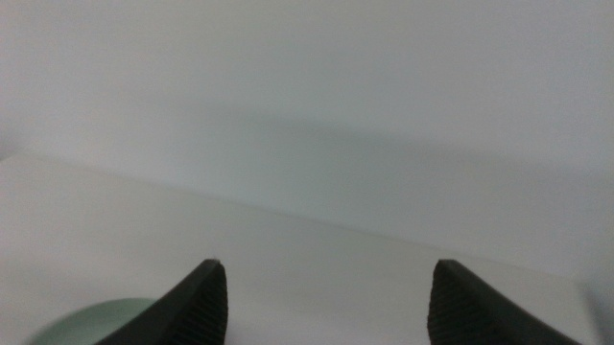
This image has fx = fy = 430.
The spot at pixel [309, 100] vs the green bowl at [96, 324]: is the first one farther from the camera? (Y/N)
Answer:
Y
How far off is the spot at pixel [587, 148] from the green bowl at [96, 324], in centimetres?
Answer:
60.5
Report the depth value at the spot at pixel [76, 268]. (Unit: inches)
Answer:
21.8
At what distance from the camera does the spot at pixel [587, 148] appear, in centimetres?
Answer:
52.8
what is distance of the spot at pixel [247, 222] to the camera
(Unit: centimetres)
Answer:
66.8
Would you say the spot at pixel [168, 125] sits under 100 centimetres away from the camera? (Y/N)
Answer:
Y
